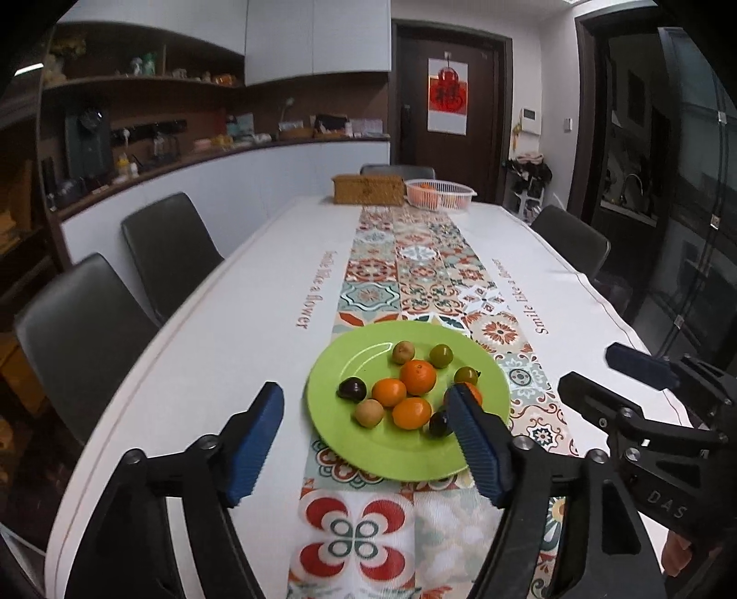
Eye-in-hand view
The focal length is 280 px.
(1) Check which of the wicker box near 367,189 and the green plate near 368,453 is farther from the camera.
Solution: the wicker box
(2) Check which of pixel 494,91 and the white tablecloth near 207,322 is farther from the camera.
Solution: pixel 494,91
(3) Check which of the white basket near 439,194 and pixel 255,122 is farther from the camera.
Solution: pixel 255,122
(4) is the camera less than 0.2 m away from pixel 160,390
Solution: nope
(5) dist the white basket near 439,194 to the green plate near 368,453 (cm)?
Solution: 85.6 cm
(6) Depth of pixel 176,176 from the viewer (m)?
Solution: 0.882 m
